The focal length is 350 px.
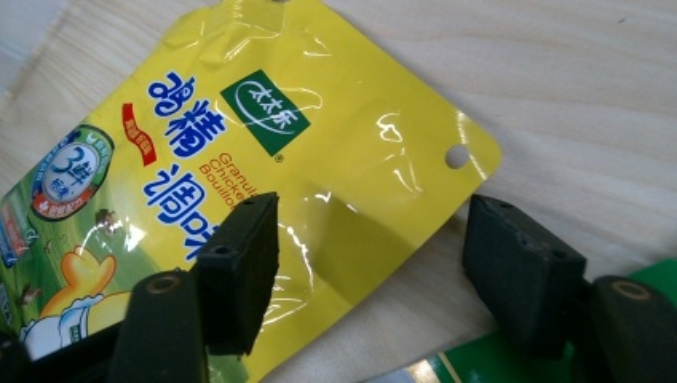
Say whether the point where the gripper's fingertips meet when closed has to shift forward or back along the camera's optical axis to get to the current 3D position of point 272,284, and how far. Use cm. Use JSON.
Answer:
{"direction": "back", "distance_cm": 2.3}

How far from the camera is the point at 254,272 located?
0.248 ft

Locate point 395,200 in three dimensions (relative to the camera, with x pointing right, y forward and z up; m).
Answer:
(0.015, 0.092, -0.002)

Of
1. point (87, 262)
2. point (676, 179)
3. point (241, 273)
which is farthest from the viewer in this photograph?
point (87, 262)

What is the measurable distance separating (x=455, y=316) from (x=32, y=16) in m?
0.272

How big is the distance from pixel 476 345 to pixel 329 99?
9.3 centimetres

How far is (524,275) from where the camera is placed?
6.9 centimetres

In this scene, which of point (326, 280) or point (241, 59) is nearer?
point (326, 280)

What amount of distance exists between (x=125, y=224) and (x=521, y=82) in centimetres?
15.0

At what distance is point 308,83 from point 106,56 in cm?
13.5

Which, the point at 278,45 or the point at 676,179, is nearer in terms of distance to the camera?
the point at 676,179

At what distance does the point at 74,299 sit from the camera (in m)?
0.126

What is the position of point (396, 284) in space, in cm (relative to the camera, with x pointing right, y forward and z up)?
(2.0, 11.6, -3.1)

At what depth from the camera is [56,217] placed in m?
0.138

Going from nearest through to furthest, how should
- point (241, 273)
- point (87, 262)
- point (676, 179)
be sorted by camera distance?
point (241, 273)
point (676, 179)
point (87, 262)

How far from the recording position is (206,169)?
0.420ft

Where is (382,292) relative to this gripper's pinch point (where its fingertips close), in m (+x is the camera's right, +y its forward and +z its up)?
(0.006, 0.004, -0.028)

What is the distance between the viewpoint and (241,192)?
0.382 ft

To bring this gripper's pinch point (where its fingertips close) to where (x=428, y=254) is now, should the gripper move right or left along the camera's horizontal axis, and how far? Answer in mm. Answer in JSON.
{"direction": "right", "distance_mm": 21}

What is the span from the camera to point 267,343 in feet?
0.311

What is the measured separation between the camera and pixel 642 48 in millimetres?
108

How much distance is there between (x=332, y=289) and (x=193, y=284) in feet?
0.188

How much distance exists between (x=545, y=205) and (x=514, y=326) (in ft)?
0.164

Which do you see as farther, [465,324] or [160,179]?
[160,179]

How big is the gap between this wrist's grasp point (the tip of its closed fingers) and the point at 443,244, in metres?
0.028

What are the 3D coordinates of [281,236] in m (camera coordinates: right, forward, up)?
(-0.016, 0.100, -0.013)

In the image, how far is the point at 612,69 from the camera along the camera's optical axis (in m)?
0.110
